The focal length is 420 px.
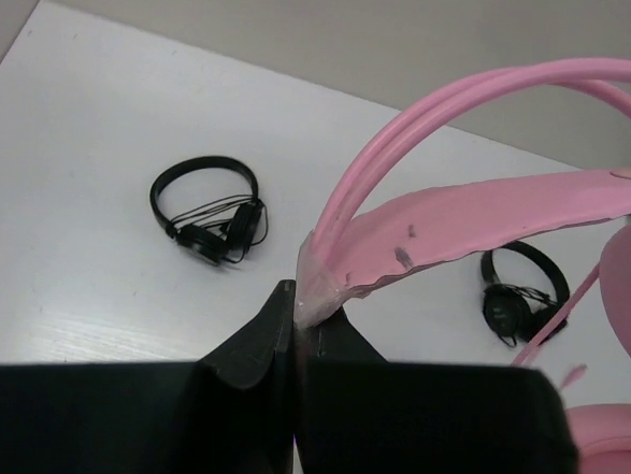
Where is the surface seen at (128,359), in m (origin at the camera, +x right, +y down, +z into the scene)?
(-0.233, 0.153, 0.526)

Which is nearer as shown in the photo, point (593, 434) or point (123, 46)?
point (593, 434)

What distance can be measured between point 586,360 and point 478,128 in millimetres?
436

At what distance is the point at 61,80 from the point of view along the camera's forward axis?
0.643 metres

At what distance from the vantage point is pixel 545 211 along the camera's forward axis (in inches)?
4.59

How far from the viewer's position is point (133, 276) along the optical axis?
56.3 centimetres

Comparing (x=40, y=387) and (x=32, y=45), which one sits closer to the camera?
(x=40, y=387)

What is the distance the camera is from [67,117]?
0.623 metres

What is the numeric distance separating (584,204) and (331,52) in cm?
62.5

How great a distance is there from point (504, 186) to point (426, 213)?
2.6 centimetres

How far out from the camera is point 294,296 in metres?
0.125

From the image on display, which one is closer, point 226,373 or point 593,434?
point 226,373

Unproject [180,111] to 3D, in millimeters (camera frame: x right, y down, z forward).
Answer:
(-212, -197, 667)

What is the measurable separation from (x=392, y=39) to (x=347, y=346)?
2.067ft

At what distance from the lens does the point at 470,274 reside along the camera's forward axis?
67.5cm

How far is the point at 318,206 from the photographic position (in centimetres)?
66.0

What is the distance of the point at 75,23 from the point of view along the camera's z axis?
26.88 inches

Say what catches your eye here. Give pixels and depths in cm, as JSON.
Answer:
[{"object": "headband", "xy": [455, 226], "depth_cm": 11.7}]
